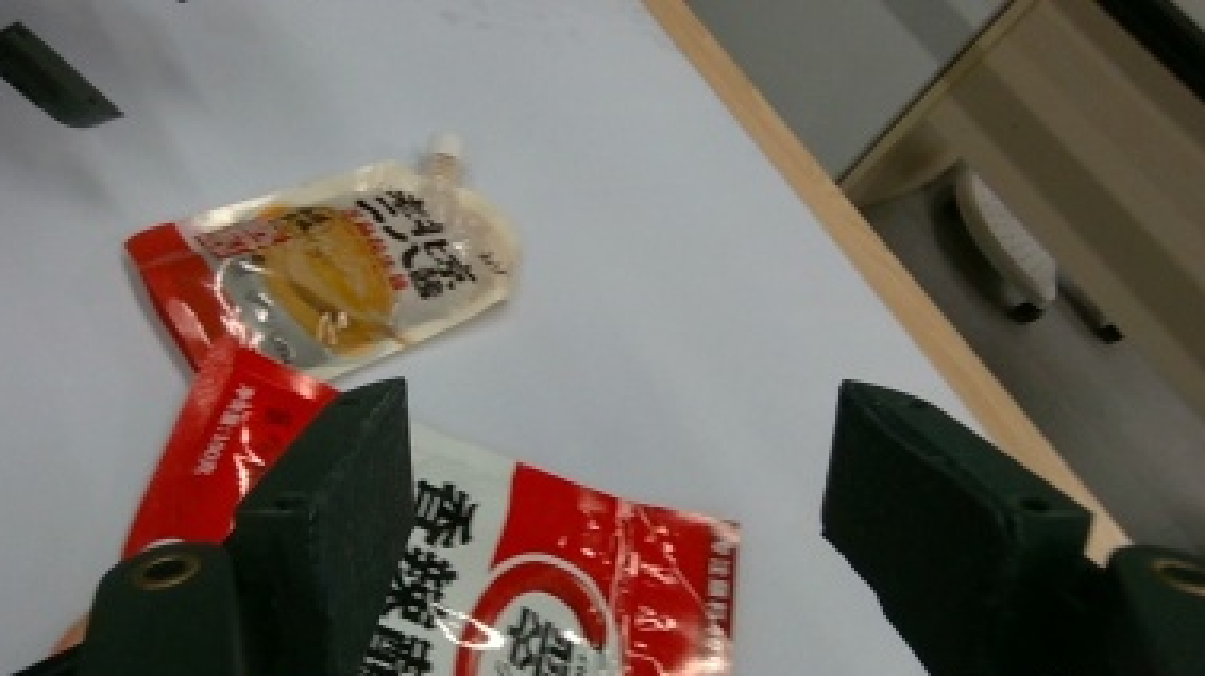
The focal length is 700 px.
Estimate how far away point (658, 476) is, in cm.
31.8
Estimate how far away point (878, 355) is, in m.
0.43
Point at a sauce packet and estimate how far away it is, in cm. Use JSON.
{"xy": [333, 269], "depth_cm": 28.6}
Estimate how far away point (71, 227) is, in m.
0.27
